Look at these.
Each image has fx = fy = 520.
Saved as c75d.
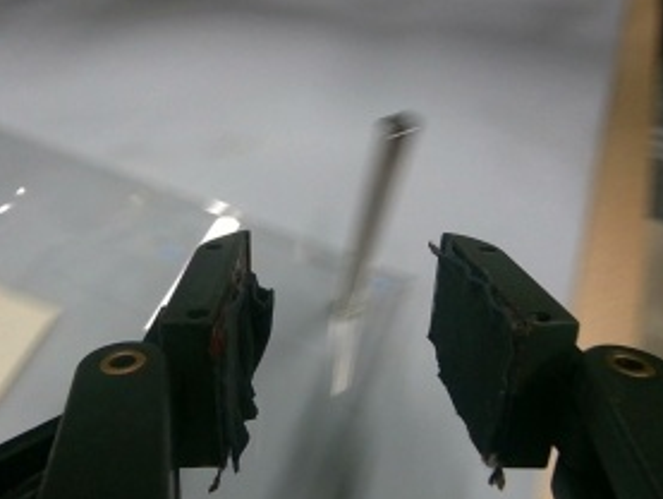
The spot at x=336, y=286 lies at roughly 0.160m from the camera.
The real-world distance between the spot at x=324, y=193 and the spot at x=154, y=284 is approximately 0.066m.
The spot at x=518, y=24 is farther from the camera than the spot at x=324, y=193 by 0.075m.
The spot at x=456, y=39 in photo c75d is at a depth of 0.246m.
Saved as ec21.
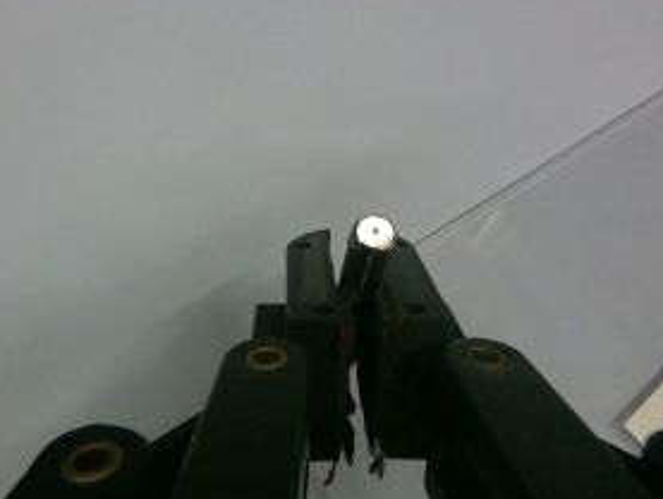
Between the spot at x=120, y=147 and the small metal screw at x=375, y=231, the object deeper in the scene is the spot at x=120, y=147.
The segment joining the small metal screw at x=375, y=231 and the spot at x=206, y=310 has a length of 0.064m.
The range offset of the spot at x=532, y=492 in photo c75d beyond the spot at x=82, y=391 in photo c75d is 0.069m.
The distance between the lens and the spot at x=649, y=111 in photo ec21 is 0.184m.
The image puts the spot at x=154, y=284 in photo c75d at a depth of 0.155m.
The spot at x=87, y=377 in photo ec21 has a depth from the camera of 0.124m.
